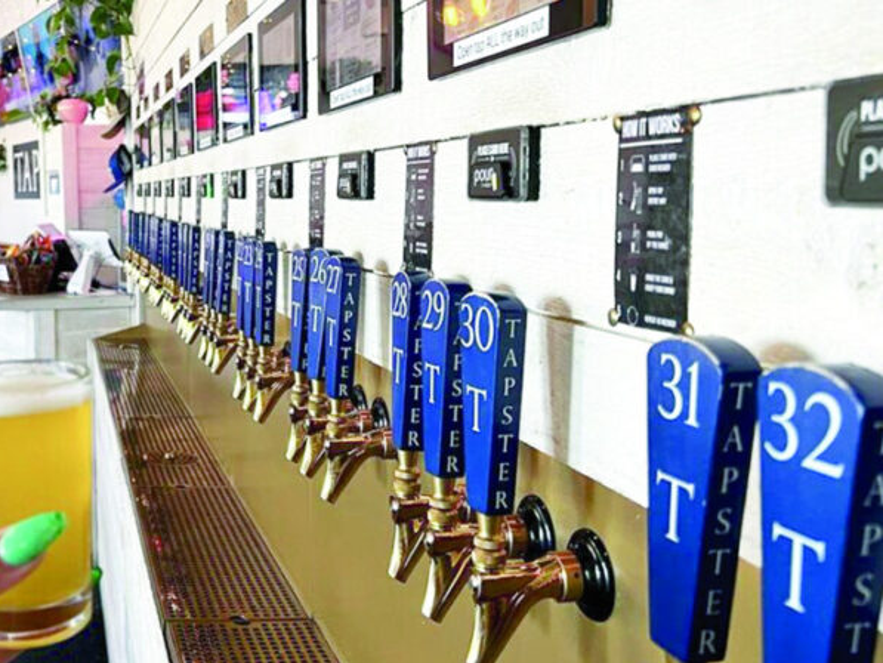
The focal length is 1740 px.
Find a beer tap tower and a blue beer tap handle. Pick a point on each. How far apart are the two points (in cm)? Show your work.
Beer tap tower: at (497, 487), depth: about 122.0 cm
Blue beer tap handle: at (697, 489), depth: about 101.1 cm
Difference across the image: about 9.9 cm
Depth difference = 122.0 - 101.1 = 20.9 cm
Straight-line distance = sqrt(difference across the image^2 + depth difference^2) = sqrt(9.9^2 + 20.9^2) = 23.1 cm
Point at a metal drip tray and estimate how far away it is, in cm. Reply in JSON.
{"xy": [212, 558], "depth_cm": 214.2}
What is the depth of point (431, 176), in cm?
147.5
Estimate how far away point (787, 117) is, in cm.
105.9
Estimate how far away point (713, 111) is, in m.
1.110
